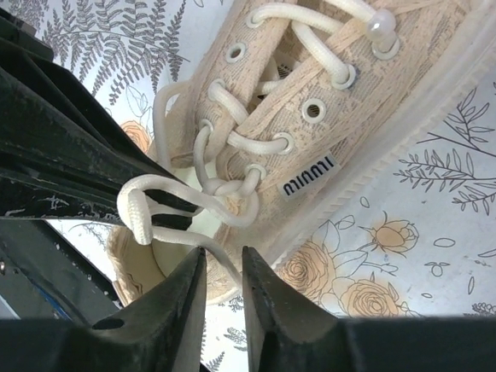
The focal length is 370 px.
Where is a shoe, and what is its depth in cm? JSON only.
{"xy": [329, 78], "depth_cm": 12.9}
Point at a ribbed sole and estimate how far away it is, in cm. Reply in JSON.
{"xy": [431, 100], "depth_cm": 13.4}
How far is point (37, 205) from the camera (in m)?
0.109
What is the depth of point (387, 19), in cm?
11.6
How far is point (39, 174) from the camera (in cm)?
10.7
